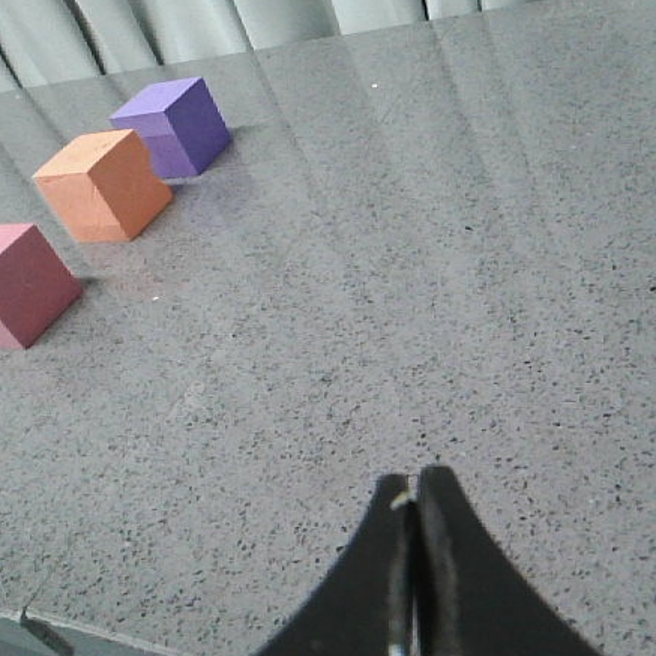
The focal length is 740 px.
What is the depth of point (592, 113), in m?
0.51
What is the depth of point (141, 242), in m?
0.56
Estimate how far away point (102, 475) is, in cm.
37.4
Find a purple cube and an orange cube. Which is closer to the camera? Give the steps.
Purple cube: at (174, 117), depth ≈ 59.5 cm
Orange cube: at (98, 183), depth ≈ 53.6 cm
Comparison: 53.6 < 59.5
Closer to the camera: orange cube
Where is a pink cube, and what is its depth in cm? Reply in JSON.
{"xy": [5, 285], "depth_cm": 47.1}
